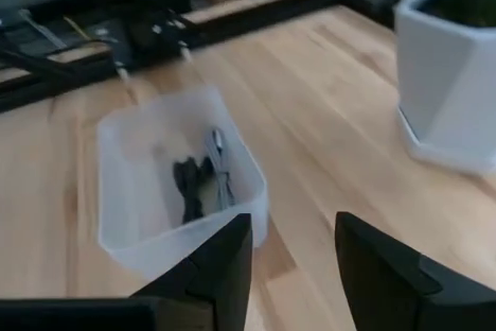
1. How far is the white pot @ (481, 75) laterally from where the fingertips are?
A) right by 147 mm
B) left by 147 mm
A)
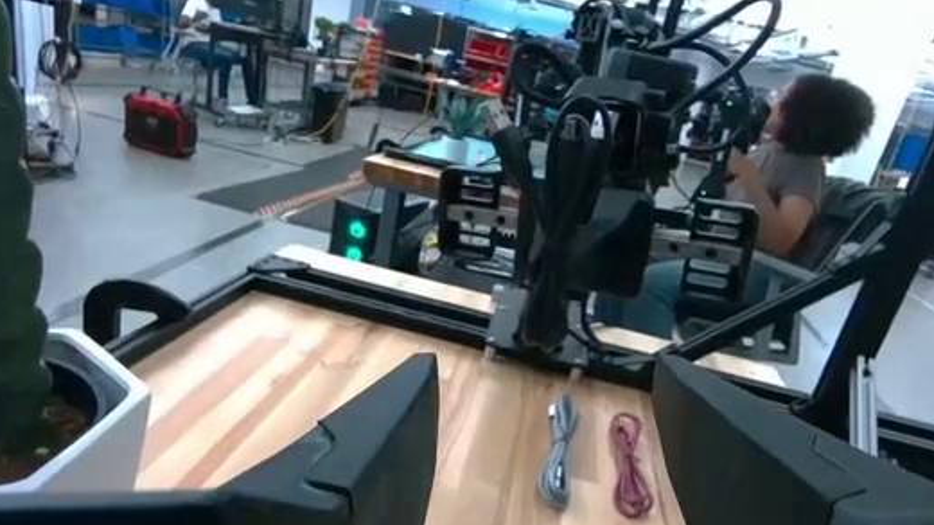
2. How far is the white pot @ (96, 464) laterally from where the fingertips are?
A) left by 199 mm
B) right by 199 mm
A)
